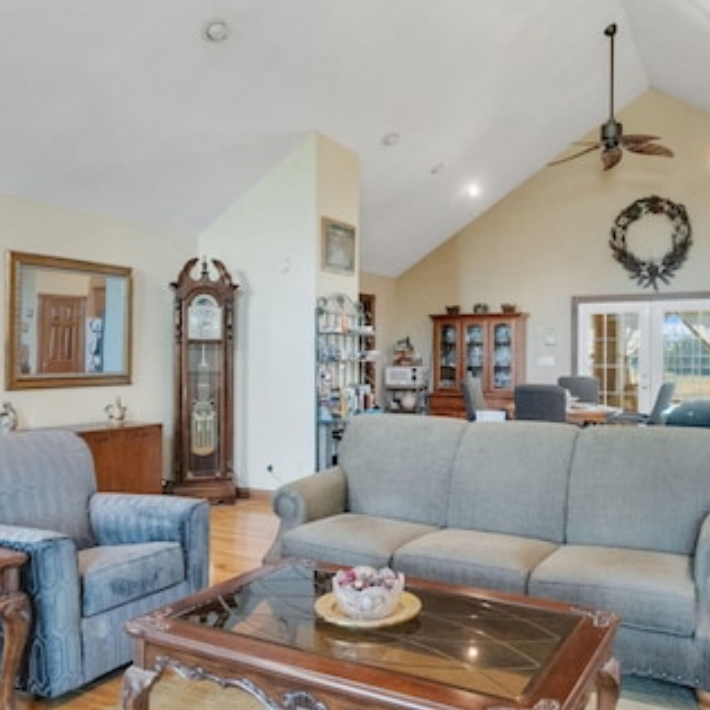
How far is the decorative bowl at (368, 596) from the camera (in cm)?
200.8
